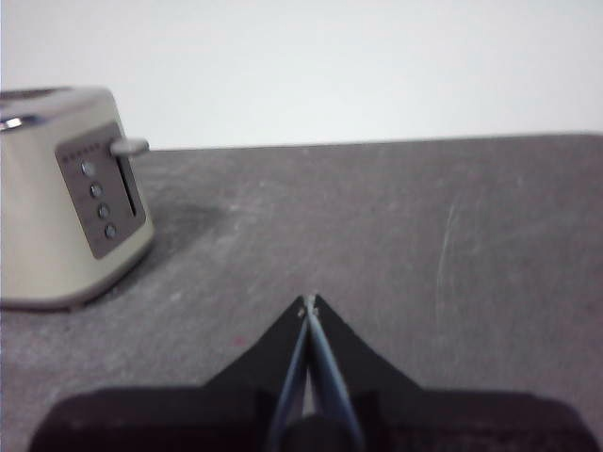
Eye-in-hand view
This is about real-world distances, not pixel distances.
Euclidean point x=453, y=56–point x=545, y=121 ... 18.6 centimeters
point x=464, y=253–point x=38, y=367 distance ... 38.0 centimeters
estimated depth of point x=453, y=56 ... 68.2 centimeters
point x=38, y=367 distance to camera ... 33.0 centimeters
